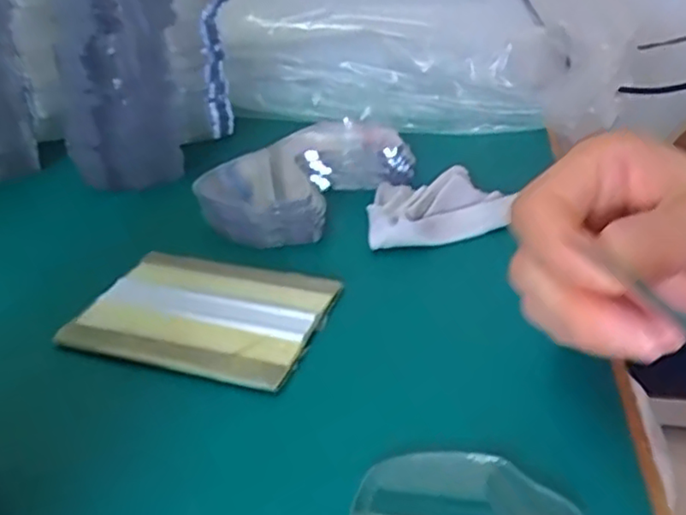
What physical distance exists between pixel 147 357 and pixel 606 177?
0.18 meters

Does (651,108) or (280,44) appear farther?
(651,108)

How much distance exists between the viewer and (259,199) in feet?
1.33

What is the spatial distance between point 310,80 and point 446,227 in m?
0.23

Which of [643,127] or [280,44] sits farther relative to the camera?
[643,127]

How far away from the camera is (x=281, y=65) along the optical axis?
1.682 ft

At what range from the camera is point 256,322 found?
0.28 metres

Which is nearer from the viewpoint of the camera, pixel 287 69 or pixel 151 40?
pixel 151 40

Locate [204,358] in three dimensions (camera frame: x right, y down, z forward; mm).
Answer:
(-55, 40, 256)

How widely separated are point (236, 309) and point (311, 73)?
294 millimetres

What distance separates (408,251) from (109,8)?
212 millimetres

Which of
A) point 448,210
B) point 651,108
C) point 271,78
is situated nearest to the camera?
point 448,210

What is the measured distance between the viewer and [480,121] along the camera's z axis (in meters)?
0.47

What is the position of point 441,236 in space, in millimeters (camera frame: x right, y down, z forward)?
(50, -11, 332)

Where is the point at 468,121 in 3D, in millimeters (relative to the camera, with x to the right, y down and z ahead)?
(91, -98, 471)

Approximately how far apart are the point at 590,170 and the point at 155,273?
0.20 metres

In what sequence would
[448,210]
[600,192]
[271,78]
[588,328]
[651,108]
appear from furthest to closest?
[651,108]
[271,78]
[448,210]
[600,192]
[588,328]

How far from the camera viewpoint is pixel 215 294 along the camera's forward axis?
0.29 m

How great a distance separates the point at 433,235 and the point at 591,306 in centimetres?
14.6

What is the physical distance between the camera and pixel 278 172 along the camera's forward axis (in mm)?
406

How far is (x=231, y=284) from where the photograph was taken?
301 mm

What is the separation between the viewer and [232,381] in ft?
0.82

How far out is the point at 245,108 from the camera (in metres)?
0.50
